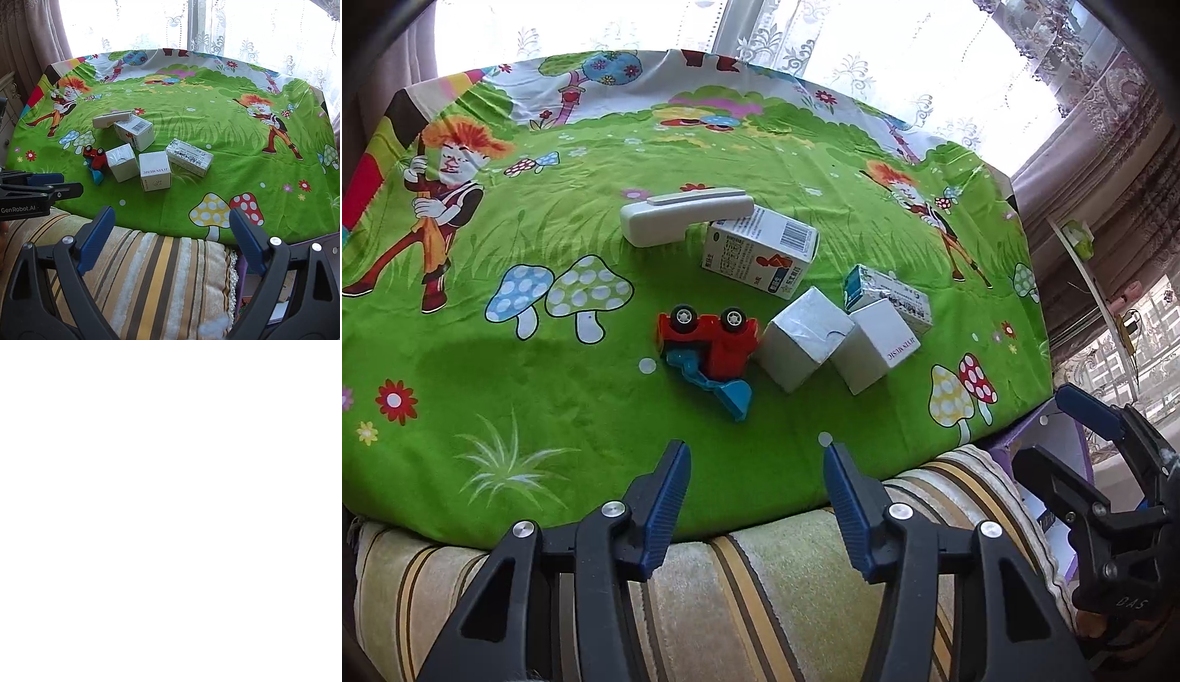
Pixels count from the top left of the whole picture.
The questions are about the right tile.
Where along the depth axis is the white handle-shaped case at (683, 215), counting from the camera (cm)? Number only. 17.6
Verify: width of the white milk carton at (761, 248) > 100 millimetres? no
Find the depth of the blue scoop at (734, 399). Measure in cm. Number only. 16.6
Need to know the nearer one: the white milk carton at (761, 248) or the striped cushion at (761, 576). striped cushion
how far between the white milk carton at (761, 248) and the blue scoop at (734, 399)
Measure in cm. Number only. 9.4
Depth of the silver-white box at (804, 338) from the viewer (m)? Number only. 0.161
